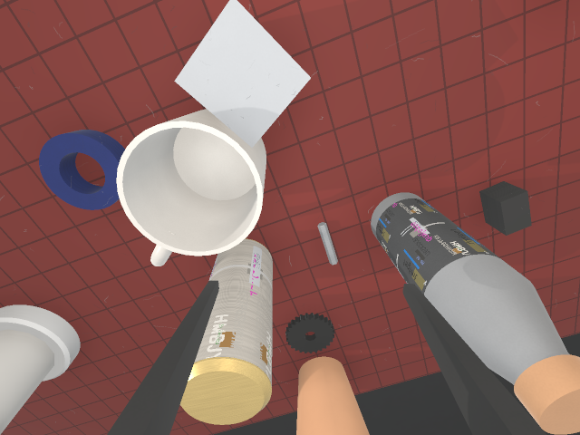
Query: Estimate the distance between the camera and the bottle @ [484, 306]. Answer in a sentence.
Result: It's 13.7 cm away.
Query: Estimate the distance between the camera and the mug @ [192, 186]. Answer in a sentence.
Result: It's 23.7 cm away.
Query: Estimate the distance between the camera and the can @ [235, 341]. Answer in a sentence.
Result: It's 15.6 cm away.
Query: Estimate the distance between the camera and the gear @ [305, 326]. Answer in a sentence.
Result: It's 30.5 cm away.
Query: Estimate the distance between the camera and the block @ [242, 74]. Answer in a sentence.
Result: It's 14.3 cm away.
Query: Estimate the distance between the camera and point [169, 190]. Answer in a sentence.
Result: It's 20.7 cm away.
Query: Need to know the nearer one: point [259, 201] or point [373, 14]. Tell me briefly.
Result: Should be point [259, 201].
